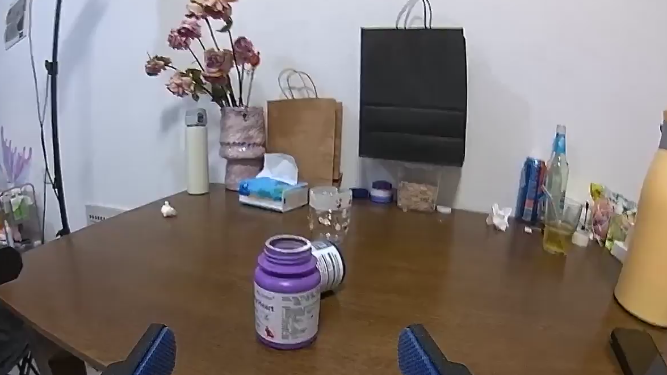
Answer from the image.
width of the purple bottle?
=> 5.9 centimeters
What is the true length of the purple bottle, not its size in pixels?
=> 10.9 centimeters
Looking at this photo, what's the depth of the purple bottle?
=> 30.3 centimeters
